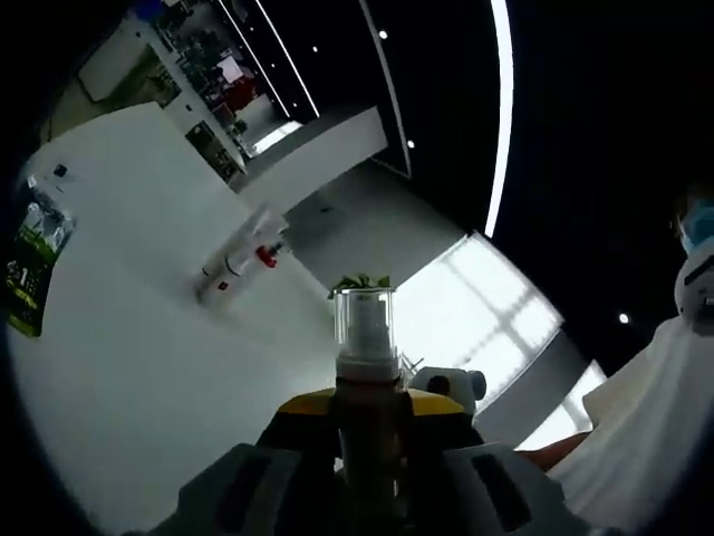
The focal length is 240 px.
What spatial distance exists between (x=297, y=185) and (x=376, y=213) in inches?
46.37

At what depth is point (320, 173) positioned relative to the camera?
2720 mm

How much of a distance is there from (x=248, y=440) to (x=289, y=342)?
33.0 centimetres

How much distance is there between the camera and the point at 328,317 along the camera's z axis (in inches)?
44.76

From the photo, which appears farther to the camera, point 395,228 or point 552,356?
point 395,228

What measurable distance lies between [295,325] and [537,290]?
9.346ft

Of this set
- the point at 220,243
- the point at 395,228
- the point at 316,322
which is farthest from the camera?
the point at 395,228

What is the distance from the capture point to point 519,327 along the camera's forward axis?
88.49 inches

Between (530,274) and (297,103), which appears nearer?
(530,274)

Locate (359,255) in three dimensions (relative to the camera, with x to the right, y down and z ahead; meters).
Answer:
(-0.099, -0.345, 3.038)

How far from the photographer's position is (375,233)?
10.250ft

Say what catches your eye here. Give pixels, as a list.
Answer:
- white tabletop (134,335)
- flat green printed packet (31,258)
- clear cylindrical cap (365,335)

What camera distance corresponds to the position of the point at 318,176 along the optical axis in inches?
107.68

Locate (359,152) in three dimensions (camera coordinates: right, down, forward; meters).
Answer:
(-0.101, -1.686, 2.749)

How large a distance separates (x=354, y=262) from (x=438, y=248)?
3.592 ft

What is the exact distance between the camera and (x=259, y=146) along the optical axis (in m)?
4.553

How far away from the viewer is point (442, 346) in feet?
7.890

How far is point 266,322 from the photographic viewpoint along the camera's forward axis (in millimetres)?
480
